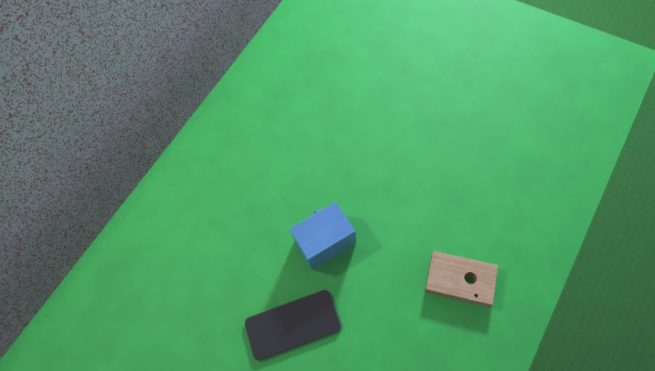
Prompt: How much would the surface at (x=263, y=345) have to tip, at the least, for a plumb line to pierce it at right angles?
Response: 0 deg.

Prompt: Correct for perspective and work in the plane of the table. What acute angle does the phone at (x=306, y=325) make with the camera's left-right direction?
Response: 19 deg.

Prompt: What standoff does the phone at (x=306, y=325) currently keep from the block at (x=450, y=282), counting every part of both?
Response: 149 millimeters.

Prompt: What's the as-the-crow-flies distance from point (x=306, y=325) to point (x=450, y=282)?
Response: 247 millimeters.

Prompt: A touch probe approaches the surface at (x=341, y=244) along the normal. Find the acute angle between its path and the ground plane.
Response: 1 deg.

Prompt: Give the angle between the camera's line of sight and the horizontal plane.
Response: 65 deg.

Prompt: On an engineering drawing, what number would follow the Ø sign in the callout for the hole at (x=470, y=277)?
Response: 20 millimeters.

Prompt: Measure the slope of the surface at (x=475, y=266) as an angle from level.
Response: 0 deg.

